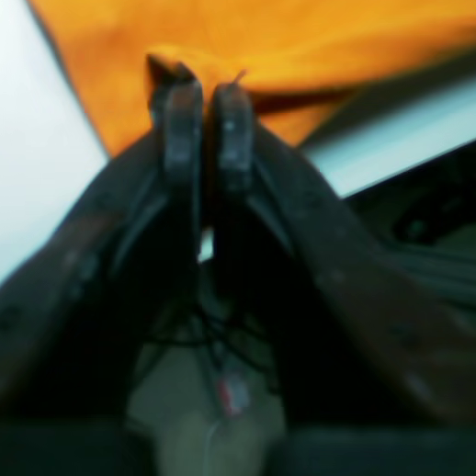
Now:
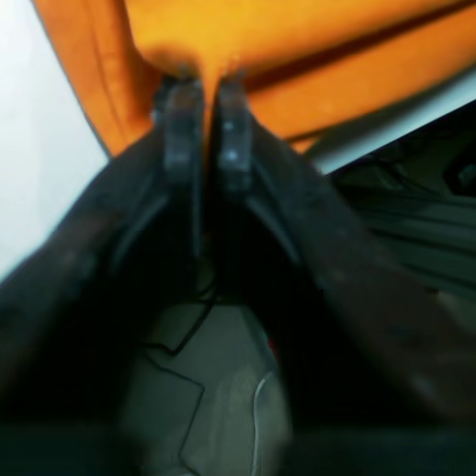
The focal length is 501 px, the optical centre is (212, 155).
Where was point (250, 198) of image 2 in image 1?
on the gripper
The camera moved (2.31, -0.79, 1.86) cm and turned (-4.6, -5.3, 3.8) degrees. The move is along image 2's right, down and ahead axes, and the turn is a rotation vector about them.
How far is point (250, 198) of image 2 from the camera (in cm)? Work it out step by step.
Match in image 1: it moves with the camera, so can't triangulate
Depth by eye ≈ 8.7 cm
